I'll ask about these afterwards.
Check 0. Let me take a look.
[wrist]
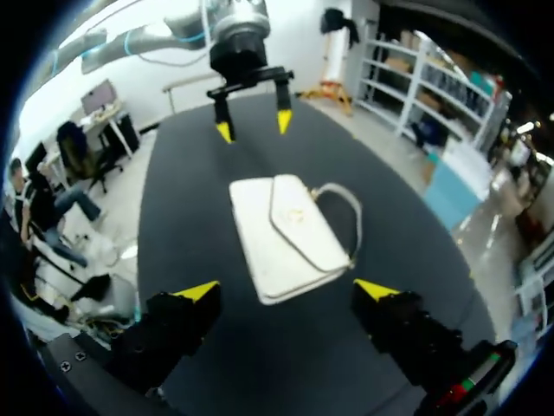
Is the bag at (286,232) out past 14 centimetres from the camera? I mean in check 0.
yes
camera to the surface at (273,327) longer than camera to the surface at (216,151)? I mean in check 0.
no
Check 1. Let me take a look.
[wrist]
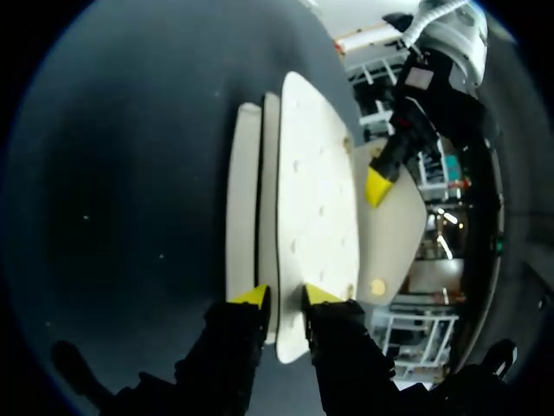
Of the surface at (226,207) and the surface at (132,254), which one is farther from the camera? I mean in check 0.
The farther one is the surface at (132,254).
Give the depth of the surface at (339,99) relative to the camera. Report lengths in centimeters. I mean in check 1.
36.0 centimetres or so.
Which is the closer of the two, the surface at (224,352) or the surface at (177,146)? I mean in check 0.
It's the surface at (224,352).
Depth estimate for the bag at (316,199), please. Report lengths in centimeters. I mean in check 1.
Estimated at 12.6 centimetres.
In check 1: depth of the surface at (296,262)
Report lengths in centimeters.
About 10.8 centimetres.
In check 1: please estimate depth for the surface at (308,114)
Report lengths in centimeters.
It's about 12.2 centimetres away.
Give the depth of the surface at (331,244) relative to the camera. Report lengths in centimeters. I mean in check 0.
Roughly 25.6 centimetres.
